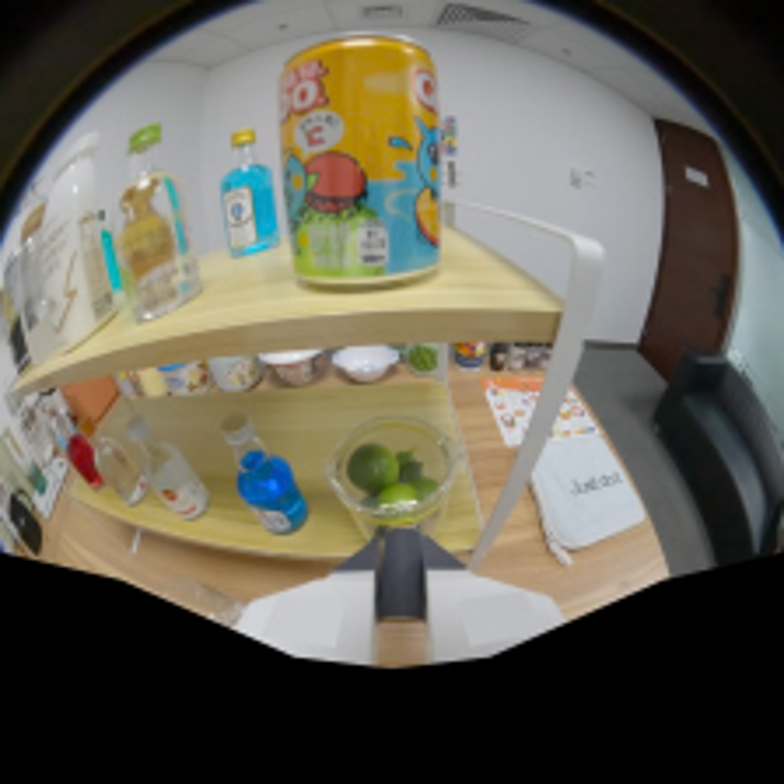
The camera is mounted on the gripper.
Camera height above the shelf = 3.2cm.
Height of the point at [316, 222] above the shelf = 2.4cm.
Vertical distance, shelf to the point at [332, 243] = 1.7cm.
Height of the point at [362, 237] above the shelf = 1.8cm.
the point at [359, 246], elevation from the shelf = 1.6cm.
